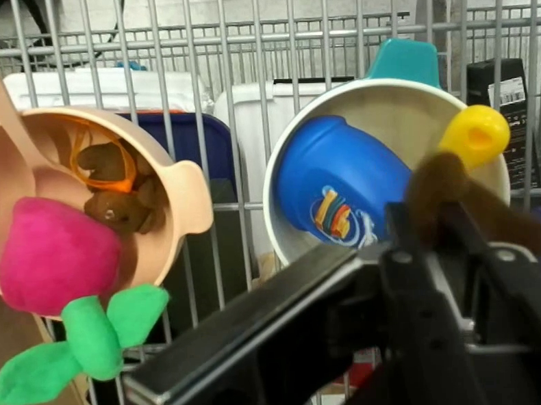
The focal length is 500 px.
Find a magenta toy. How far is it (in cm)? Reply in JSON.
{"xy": [59, 258], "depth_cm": 26.3}
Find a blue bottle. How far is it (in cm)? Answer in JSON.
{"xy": [335, 178], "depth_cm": 24.3}
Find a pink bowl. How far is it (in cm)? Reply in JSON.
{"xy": [192, 203], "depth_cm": 25.8}
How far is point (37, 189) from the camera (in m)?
0.29
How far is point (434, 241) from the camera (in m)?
0.16
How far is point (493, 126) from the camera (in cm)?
22.3
